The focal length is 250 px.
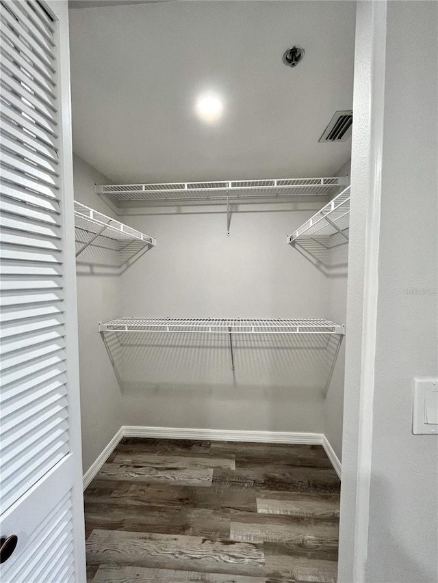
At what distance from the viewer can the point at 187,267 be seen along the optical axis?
2.41 m

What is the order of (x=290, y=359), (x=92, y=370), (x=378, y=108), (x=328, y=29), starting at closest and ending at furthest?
1. (x=378, y=108)
2. (x=328, y=29)
3. (x=92, y=370)
4. (x=290, y=359)

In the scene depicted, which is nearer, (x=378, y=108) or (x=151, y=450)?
(x=378, y=108)

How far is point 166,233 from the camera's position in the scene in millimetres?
2406

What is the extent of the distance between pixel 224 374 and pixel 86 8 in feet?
7.82

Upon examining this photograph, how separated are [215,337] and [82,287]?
1196mm

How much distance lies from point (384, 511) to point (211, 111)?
170 centimetres

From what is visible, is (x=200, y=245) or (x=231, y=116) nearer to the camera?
(x=231, y=116)

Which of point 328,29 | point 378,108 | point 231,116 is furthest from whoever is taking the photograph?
point 231,116

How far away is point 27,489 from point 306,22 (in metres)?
1.64

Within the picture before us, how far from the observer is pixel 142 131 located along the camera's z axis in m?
1.50

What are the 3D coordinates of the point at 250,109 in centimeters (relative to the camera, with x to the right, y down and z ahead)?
(16, -94, 131)

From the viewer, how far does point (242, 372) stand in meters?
2.39

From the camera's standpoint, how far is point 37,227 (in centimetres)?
63

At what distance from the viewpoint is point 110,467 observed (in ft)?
6.78

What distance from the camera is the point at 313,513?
1637 mm

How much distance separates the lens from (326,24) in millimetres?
904

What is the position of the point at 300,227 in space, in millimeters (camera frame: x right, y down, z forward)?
(688, -541, 2131)

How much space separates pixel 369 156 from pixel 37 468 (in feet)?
3.61

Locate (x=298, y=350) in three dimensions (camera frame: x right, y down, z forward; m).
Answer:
(0.73, 0.55, 2.34)

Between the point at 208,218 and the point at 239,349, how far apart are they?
127 cm

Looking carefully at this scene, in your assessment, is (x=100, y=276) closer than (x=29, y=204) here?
No

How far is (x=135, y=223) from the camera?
2.41 metres
